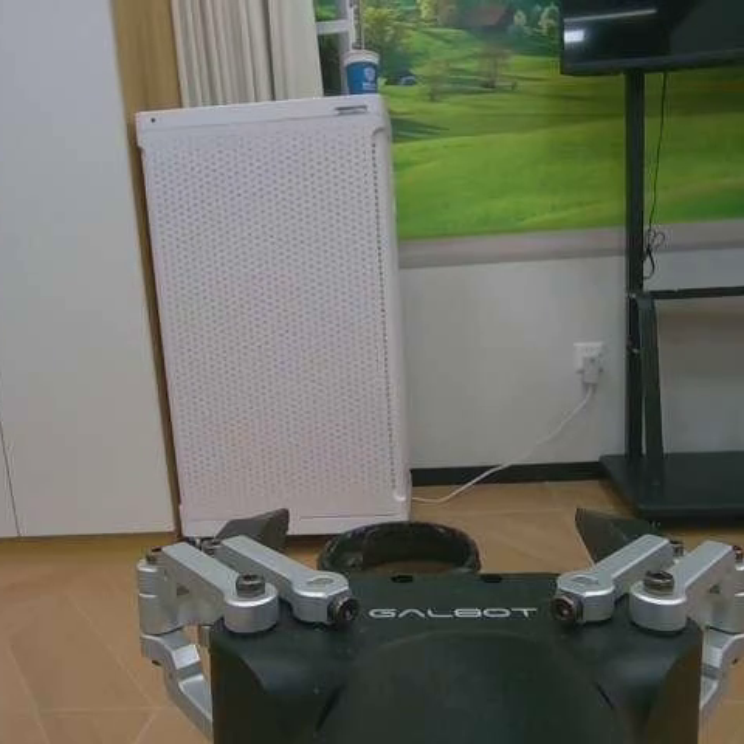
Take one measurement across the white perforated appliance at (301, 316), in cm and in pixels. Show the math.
Physical span ≈ 55.4 cm
Opposite edges: (162, 328), (399, 309)
Span in pixels = sqrt((399 - 162)^2 + (328 - 309)^2) = 238 px
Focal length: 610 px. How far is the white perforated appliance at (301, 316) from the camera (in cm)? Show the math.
Distance from the camera = focal length * physical span / span in pixels = 610 * 55.4 / 238 = 142.0 cm
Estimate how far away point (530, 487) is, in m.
1.896
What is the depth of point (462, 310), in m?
1.860
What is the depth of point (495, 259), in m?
1.826
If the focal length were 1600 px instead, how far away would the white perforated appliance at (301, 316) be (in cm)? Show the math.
Distance from the camera = focal length * physical span / span in pixels = 1600 * 55.4 / 238 = 372.4 cm
